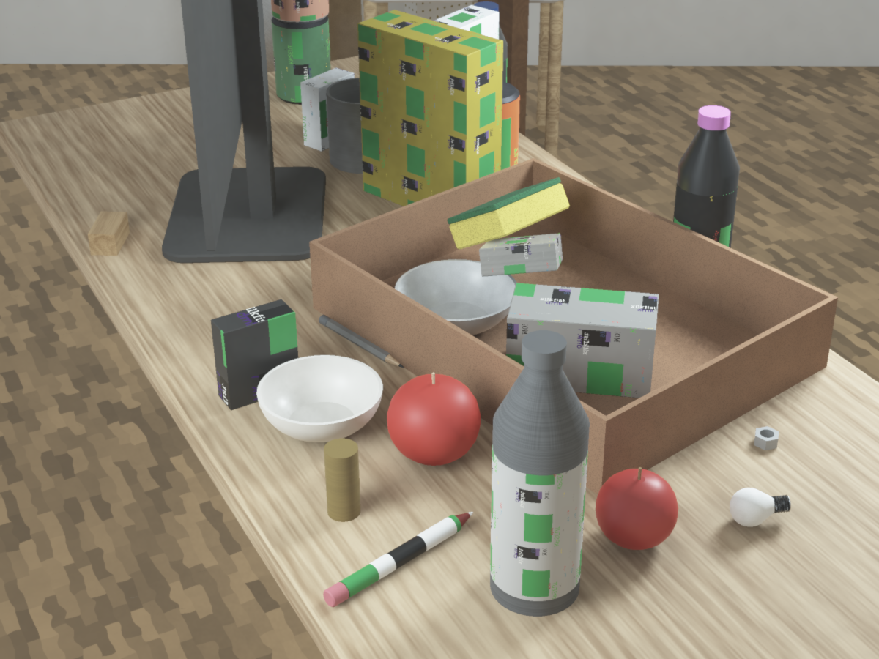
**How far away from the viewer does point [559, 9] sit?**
287 cm

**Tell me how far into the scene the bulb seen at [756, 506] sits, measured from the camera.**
110 cm

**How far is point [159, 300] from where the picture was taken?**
143 cm

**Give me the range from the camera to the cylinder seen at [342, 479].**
110 cm

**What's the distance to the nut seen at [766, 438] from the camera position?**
120 cm

